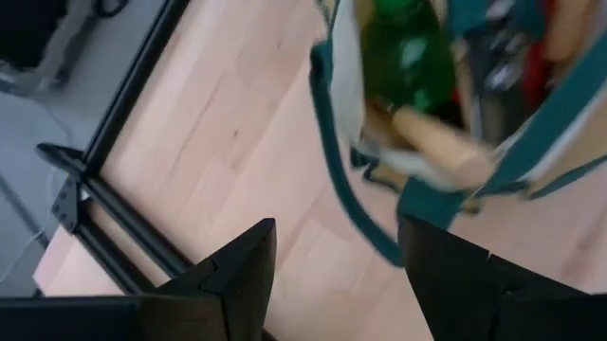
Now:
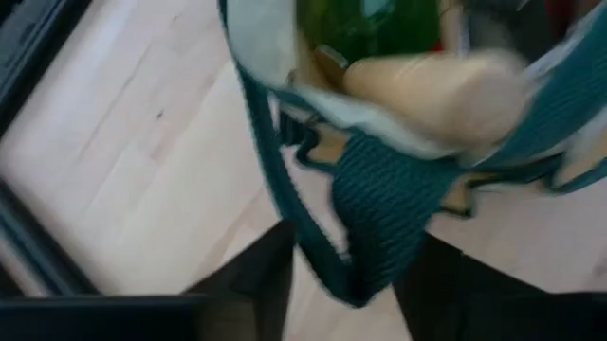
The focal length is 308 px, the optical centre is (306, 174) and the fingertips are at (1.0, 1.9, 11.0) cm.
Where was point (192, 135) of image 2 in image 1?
[264, 149]
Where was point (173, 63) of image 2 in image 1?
[242, 91]
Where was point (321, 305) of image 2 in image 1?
[376, 275]
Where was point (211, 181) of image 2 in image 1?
[283, 185]
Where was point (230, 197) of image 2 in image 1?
[299, 197]
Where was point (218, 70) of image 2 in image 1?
[282, 95]
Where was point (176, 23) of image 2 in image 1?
[242, 58]
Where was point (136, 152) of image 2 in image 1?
[218, 163]
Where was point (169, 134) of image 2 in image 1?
[245, 147]
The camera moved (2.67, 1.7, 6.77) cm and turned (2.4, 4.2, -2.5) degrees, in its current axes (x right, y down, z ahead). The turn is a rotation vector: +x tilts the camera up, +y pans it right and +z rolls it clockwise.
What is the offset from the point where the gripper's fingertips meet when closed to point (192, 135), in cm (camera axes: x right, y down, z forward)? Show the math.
Match in image 1: (264, 149)
Lens distortion: small
With the camera's turn undone = (264, 149) rotated by (-2.4, -4.2, 2.5) degrees = (242, 159)
Parallax in x = 242 − 192 = 50 px
Pixels from centre = 242 − 306 = -64 px
Depth = (focal length × move right − pixels from centre × move ahead) ÷ parallax = (308 × 2.67 − (-64) × 6.77) ÷ 50 = (822.36 − (-433.28)) ÷ 50 = 1255.64 ÷ 50 = 25.1 cm
Right of the camera = (x − centre x) × depth ÷ focal length = (192 − 306) × 25.1 ÷ 308 = -9.3 cm
Down from the camera = (y − centre y) × depth ÷ focal length = (135 − 174) × 25.1 ÷ 308 = -3.2 cm
Offset = (right, down, depth) − fingertips = (-9.3, -3.2, 25.1) − (1.0, 1.9, 11.0) = (-10.3, -5.1, 14.1) cm
Between the fingers? no
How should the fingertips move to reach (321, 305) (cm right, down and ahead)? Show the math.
Match in image 1: (376, 275)
Lens distortion: small
With the camera's turn undone = (376, 275) rotated by (-2.4, -4.2, 2.5) degrees = (349, 291)
Parallax in x = 349 − 321 = 28 px
Pixels from centre = 349 − 306 = 43 px
Depth = (focal length × move right − pixels from centre × move ahead) ÷ parallax = (308 × 2.67 − 43 × 6.77) ÷ 28 = (822.36 − 291.11) ÷ 28 = 531.25 ÷ 28 = 19.0 cm
Right of the camera = (x − centre x) × depth ÷ focal length = (321 − 306) × 19.0 ÷ 308 = 0.9 cm
Down from the camera = (y − centre y) × depth ÷ focal length = (305 − 174) × 19.0 ÷ 308 = 8.1 cm
Offset = (right, down, depth) − fingertips = (0.9, 8.1, 19.0) − (1.0, 1.9, 11.0) = (-0.1, 6.2, 8.0) cm
Between the fingers? no
